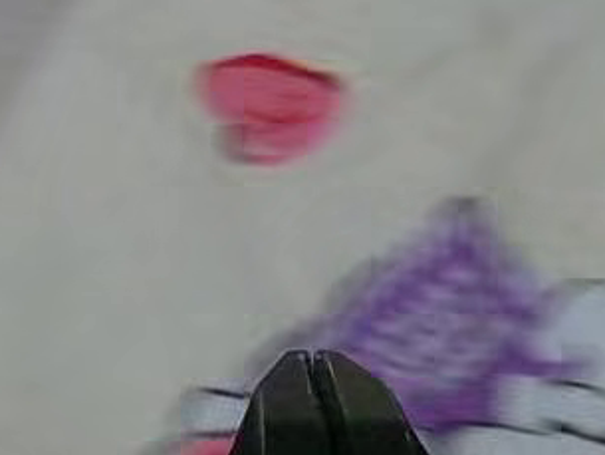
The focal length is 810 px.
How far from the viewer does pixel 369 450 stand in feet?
0.267

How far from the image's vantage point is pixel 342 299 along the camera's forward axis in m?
0.322

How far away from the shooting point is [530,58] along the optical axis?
0.415m

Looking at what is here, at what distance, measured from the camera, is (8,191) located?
346 millimetres

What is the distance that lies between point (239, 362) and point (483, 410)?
0.301 feet

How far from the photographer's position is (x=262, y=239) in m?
0.338

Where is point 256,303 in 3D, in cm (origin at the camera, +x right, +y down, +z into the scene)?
(-1.8, 3.0, 32.0)

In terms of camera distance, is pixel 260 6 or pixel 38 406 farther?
pixel 260 6

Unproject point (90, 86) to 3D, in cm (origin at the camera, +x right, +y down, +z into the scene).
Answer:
(-10.0, -6.6, 38.1)

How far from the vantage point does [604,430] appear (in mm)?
300

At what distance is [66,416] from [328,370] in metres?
0.220

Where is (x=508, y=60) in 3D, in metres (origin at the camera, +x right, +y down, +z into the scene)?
(0.102, -0.081, 0.413)

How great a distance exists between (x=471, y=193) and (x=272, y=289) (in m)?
0.099

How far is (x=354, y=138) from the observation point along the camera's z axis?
1.230ft

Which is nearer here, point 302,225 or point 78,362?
point 78,362

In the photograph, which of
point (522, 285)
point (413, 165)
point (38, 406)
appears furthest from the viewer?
point (413, 165)

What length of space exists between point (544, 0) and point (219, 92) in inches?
7.24

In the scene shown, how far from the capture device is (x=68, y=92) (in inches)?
14.91

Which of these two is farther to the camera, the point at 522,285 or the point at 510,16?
the point at 510,16

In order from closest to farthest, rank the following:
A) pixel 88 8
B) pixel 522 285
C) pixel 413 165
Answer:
pixel 522 285 → pixel 413 165 → pixel 88 8

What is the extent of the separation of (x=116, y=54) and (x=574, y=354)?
248mm

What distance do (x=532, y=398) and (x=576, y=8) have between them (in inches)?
9.09

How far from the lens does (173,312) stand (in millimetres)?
317
